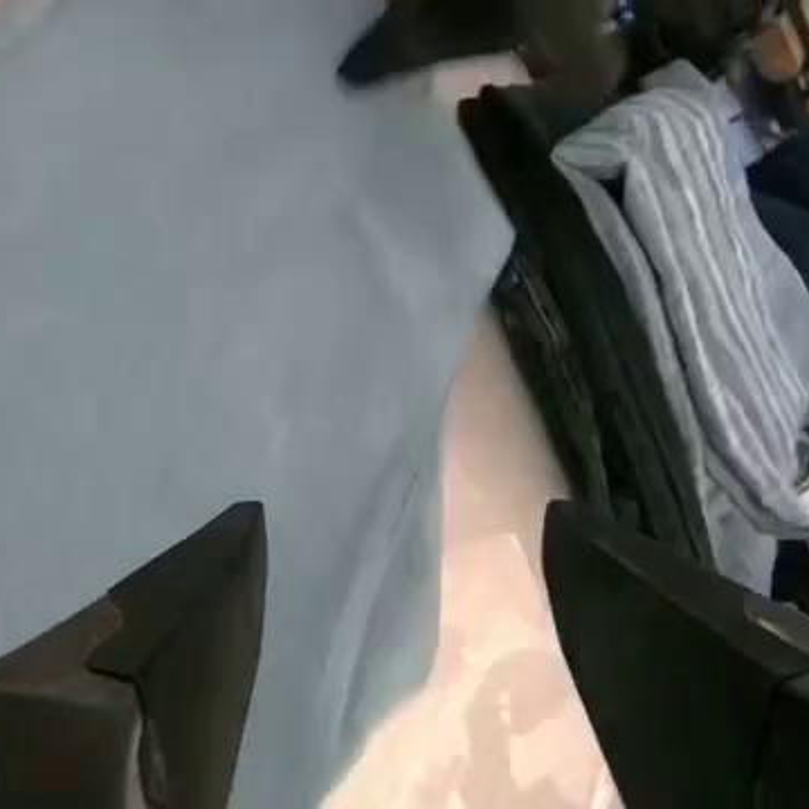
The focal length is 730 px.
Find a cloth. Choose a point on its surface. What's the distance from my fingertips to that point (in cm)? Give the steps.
Where the fingertips would meet: pixel (404, 538), depth ≈ 11.0 cm
Cloth: pixel (731, 317), depth ≈ 44.0 cm
Ahead = object depth − fingertip depth = 44.0 − 11.0 = 33.0 cm
Right of the fingertips ≈ 23.0 cm
Down from the fingertips ≈ -7.6 cm
Distance = √(ahead² + right² + down²) = √(33.0² + 23.0² + (-7.6)²) = 40.9 cm
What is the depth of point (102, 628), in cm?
6.8
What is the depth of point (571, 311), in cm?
39.5
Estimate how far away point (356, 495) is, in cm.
30.8
